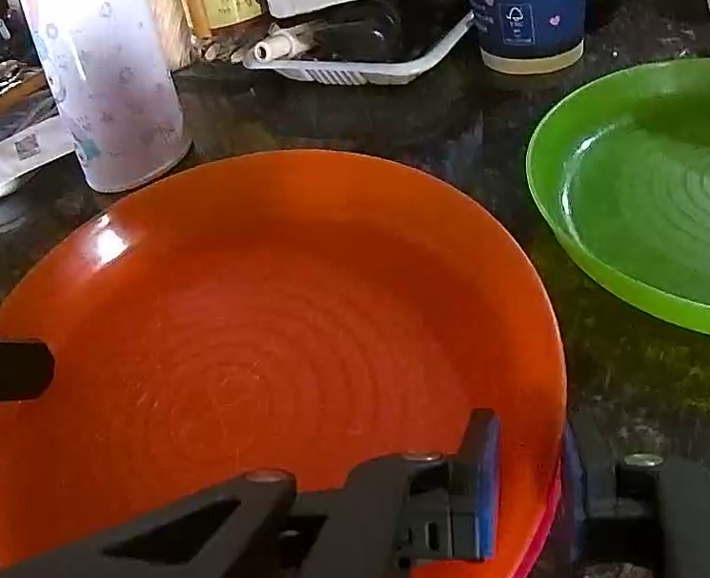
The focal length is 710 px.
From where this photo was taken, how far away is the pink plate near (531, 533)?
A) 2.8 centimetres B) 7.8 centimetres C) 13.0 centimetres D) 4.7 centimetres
C)
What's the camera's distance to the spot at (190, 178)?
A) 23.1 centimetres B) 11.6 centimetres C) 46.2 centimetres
A)
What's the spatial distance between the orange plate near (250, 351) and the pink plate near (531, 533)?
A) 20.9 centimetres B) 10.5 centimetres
B)
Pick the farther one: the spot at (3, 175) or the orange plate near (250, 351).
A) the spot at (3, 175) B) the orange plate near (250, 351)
A)
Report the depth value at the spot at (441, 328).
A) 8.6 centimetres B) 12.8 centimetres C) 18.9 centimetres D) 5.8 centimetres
C)
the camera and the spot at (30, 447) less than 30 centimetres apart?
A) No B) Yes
B)
